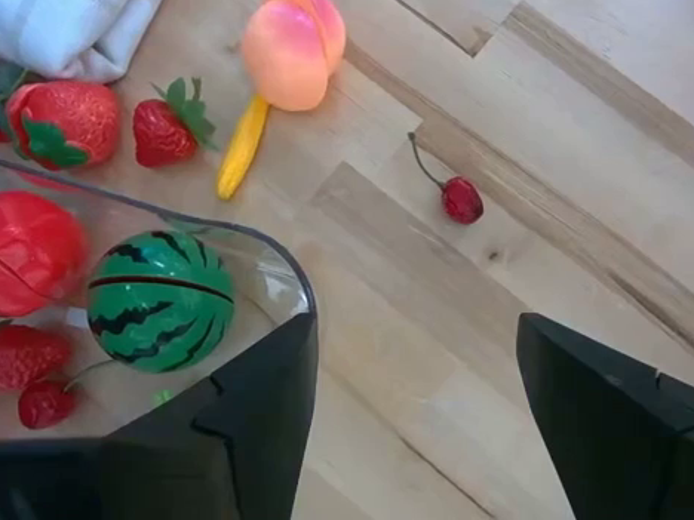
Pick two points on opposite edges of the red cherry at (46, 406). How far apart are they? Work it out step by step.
Physical span ≈ 2.1 cm
Opposite edges: (39, 383), (53, 424)
Span in pixels = √((53 − 39)² + (424 − 383)²) = 43 px
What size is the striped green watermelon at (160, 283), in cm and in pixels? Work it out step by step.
Physical span ≈ 5.9 cm
Opposite edges: (160, 231), (160, 371)
Span in pixels = 371 − 231 = 140 px
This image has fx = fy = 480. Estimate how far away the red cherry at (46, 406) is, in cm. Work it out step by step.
Distance = focal length × physical span / span in pixels = 480 × 2.1 / 43 = 23.4 cm
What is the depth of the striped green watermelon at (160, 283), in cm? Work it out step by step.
Distance = focal length × physical span / span in pixels = 480 × 5.9 / 140 = 20.2 cm
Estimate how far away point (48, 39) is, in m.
0.228
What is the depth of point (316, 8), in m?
0.225
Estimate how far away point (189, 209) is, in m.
0.257
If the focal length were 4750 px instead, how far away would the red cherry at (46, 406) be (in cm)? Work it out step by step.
Distance = focal length × physical span / span in pixels = 4750 × 2.1 / 43 = 232.0 cm
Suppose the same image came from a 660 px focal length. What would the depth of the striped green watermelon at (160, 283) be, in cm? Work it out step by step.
Distance = focal length × physical span / span in pixels = 660 × 5.9 / 140 = 27.8 cm
